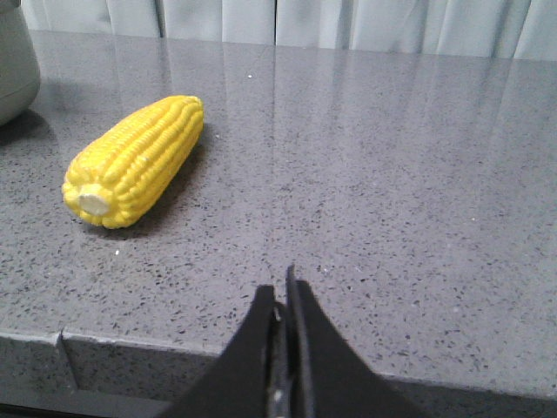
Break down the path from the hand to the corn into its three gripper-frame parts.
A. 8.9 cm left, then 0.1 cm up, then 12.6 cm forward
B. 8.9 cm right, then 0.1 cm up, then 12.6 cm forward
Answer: A
